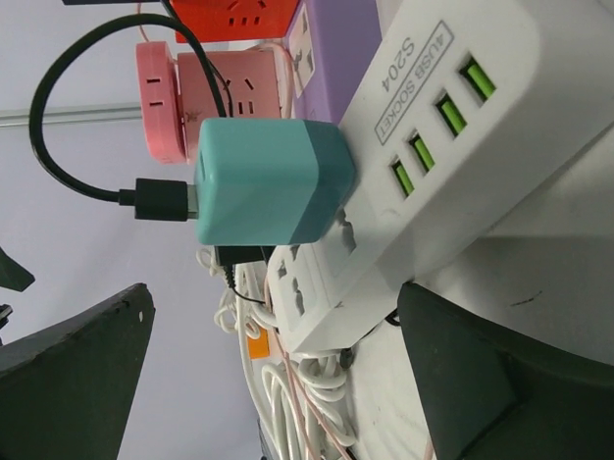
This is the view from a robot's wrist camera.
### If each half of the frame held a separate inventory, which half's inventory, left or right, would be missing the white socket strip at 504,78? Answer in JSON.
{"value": "left"}

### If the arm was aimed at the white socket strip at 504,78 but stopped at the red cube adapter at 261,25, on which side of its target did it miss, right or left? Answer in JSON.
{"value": "left"}

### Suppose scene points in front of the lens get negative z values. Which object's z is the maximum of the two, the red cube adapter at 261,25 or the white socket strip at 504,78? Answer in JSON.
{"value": "the white socket strip"}

